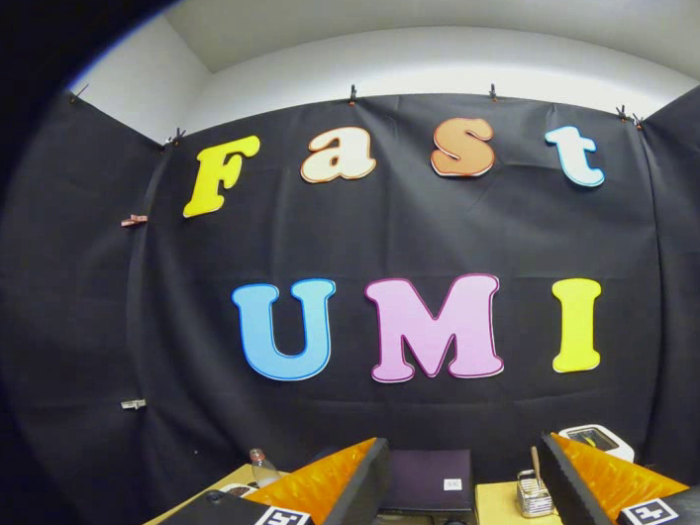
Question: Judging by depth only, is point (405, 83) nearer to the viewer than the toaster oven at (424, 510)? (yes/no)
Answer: no

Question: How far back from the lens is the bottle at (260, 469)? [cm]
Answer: 60.5 centimetres

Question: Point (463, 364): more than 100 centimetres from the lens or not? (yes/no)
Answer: no

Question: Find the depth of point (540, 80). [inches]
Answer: 41.9 inches

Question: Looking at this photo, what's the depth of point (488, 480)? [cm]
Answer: 67.1 centimetres

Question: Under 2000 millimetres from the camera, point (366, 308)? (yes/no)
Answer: yes

